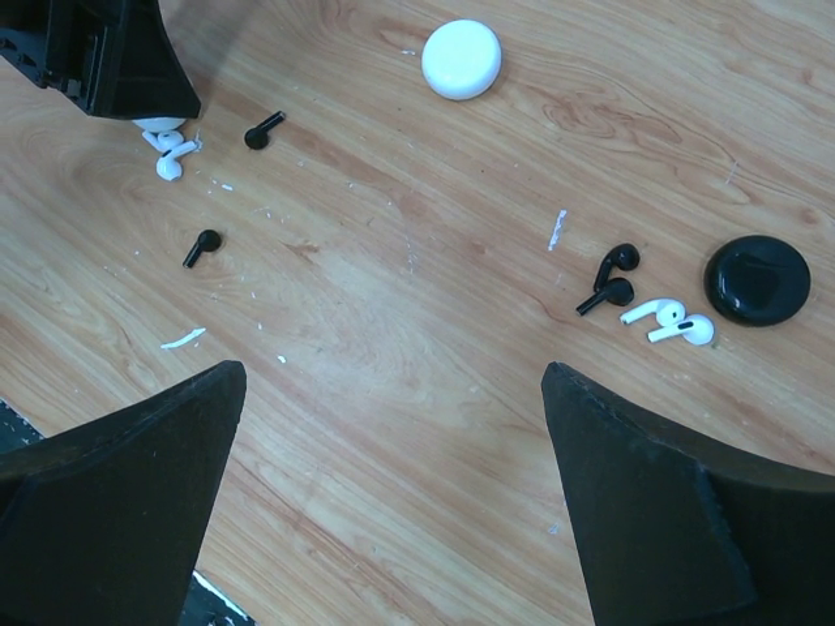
The gap from the gripper tips to the black earbud @ column 624, row 257 is around 19.0 centimeters.
The left-right offset of the white earbud @ column 697, row 329 with respect to the end effector is 15.9 centimeters right.
The white earbud @ column 697, row 329 lies ahead of the gripper tips, along the gripper axis, by 8.6 centimeters.
